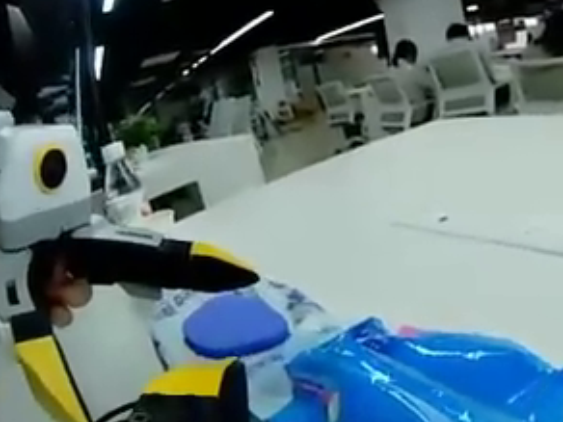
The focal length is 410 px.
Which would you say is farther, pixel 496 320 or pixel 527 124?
pixel 527 124

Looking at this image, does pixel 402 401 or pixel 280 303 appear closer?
pixel 402 401

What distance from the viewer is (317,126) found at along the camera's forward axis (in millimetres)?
5224

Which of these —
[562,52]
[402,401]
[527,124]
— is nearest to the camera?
[402,401]

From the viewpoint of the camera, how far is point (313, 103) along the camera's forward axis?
17.454 feet

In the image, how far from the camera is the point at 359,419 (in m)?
0.143

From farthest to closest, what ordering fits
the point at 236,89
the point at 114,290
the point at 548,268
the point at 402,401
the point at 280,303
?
the point at 236,89, the point at 114,290, the point at 280,303, the point at 548,268, the point at 402,401

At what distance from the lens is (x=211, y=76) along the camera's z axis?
19.118 ft

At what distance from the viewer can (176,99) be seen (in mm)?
5768

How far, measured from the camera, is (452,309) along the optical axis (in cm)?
28.3

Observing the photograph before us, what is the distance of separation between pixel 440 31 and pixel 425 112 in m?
2.061

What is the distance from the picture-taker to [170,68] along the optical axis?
18.760 feet

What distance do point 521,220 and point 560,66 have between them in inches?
86.17

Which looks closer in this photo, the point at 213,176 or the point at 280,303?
the point at 280,303

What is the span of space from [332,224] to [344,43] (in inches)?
206.83

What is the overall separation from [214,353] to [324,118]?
5.127m

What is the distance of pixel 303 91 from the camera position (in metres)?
5.368

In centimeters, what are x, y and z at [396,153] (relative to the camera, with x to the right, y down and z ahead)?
(23.6, -12.0, 81.5)

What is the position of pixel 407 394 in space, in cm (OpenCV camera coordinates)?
(4.1, 6.8, 13.5)

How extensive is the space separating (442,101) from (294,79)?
284.6 cm

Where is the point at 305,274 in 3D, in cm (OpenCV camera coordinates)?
(2.3, 6.5, 42.3)

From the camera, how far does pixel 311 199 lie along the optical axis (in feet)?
2.209

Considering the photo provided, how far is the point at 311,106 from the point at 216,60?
1.706 meters
